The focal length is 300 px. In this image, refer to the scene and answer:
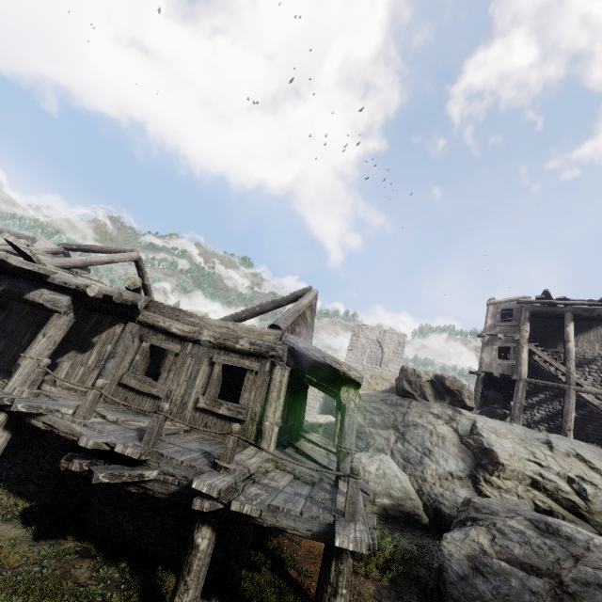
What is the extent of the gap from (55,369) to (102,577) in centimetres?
546

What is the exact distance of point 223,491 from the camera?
4492 millimetres

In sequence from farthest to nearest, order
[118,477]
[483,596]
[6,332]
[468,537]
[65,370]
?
[6,332], [65,370], [468,537], [483,596], [118,477]

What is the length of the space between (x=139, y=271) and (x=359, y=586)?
606 inches

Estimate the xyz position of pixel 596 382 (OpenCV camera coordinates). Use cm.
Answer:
(1830, 503, 1862)

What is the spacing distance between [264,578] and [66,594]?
12.7 ft

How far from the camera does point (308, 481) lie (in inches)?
270

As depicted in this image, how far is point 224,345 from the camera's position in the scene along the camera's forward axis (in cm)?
836

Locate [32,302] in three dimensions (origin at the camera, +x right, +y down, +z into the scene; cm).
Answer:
(-625, 3, 700)

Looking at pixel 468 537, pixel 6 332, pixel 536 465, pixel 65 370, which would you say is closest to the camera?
pixel 468 537

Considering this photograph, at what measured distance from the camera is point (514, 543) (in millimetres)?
7168

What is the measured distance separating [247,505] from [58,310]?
6.01 metres

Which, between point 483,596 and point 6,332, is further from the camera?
point 6,332

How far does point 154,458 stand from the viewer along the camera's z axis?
5289 mm

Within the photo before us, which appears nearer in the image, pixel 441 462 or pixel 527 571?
pixel 527 571

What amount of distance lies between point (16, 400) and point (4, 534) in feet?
10.3

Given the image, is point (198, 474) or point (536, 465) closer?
point (198, 474)

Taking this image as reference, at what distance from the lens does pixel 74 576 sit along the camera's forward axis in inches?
223

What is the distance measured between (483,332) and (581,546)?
664 inches

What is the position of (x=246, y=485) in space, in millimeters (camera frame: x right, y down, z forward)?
(-961, 3284, 5348)

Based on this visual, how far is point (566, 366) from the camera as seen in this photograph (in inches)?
712

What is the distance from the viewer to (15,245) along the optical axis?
6.56m

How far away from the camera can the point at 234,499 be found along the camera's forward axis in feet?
15.2
